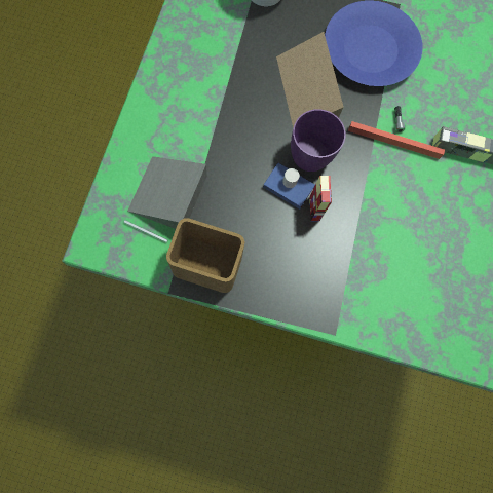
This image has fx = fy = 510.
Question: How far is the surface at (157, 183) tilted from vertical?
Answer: 63 degrees.

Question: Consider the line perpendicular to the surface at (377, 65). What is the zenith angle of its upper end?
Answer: 0 degrees.

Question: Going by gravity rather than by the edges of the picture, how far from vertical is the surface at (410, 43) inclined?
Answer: 64 degrees.

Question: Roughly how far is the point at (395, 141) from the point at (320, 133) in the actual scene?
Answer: 0.12 meters.

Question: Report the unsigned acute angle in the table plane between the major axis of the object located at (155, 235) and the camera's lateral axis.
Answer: 25 degrees.

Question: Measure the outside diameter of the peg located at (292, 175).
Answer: 0.02 meters.

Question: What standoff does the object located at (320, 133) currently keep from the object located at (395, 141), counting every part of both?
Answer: 0.04 meters.

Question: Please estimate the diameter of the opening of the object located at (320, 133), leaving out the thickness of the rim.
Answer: 0.07 meters.

